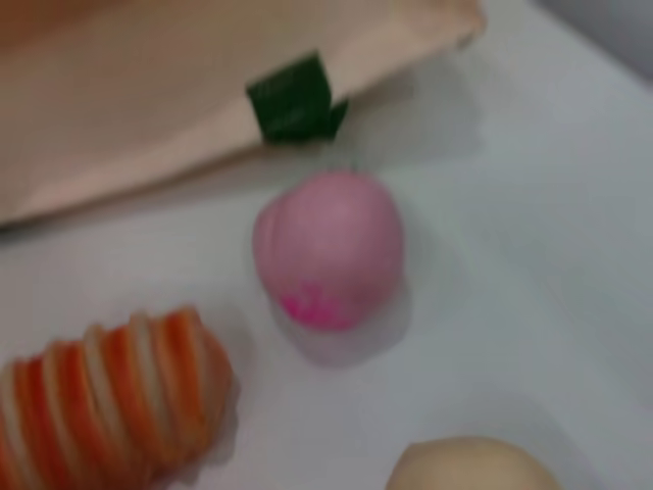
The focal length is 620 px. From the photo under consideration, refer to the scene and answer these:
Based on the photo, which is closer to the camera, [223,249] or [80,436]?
[80,436]

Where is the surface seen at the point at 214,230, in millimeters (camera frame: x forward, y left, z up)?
(298, 57, 8)

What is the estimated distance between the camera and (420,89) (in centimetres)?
34.5

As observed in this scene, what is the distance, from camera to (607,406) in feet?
0.81

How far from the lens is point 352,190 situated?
0.23 m

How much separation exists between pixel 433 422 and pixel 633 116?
7.88 inches

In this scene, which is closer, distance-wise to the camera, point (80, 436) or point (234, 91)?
point (80, 436)

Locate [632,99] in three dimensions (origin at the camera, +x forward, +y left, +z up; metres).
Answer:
(0.336, -0.161, 0.079)

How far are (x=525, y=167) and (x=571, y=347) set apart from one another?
0.319 feet

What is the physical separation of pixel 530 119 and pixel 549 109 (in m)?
0.01

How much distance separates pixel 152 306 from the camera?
277 millimetres

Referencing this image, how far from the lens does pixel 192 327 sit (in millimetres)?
232

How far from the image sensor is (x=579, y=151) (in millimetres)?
317

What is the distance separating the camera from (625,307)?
269 mm

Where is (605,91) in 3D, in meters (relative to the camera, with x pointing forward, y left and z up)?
(0.340, -0.148, 0.085)

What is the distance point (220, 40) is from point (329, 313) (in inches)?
7.48

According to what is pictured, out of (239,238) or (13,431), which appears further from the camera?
(239,238)

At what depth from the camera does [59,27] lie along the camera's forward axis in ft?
1.21

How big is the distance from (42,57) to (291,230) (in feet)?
0.73

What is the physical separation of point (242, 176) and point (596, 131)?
0.607ft

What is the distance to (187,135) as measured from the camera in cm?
30.7
